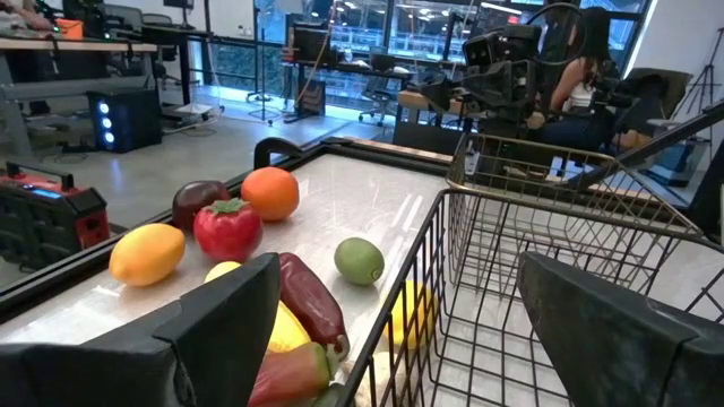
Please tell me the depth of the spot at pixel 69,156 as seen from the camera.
It's roughly 297.9 cm from the lens.

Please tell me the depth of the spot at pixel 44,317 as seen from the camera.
It's roughly 29.8 cm from the lens.

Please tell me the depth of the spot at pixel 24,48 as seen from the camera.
It's roughly 256.5 cm from the lens.

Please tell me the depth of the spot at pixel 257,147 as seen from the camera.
It's roughly 73.5 cm from the lens.

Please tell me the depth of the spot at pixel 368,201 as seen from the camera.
It's roughly 60.3 cm from the lens.

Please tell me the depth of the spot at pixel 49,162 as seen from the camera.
It's roughly 280.6 cm from the lens.

